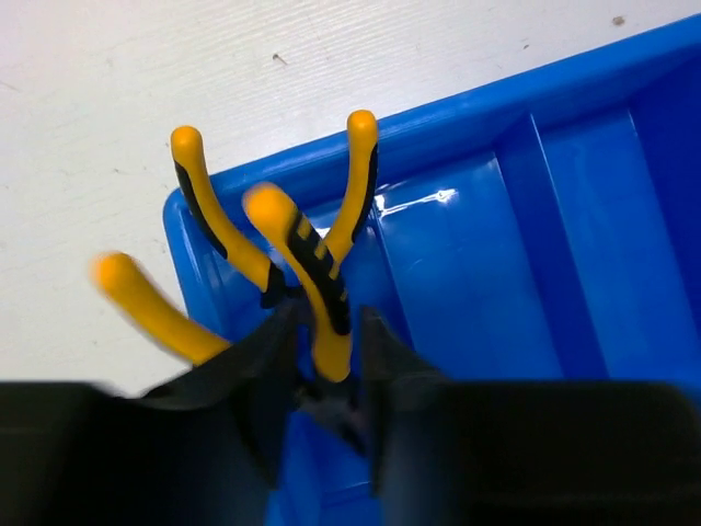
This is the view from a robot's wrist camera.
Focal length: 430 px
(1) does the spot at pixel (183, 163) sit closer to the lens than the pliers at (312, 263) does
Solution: No.
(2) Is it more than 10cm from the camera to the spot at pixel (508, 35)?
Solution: Yes.
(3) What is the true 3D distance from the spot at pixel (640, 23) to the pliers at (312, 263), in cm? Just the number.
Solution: 26.2
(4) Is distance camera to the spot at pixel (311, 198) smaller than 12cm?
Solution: No.
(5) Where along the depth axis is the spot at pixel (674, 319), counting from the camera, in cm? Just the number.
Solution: 25.0
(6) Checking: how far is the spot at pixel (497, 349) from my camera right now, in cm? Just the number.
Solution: 25.6
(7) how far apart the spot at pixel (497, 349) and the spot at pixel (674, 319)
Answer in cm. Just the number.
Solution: 10.4
